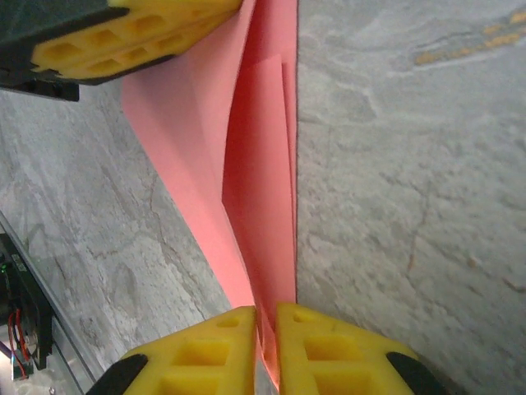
(1) How much does the wrist need to advance for the fingertips to be even with the pink-red paper at (210,113)? Round it.
Solution: Approximately 4cm.
(2) Which side of the fingers is the pink-red paper at (210,113) on, and how far over? Round it.
Solution: 2cm to the left, more or less.
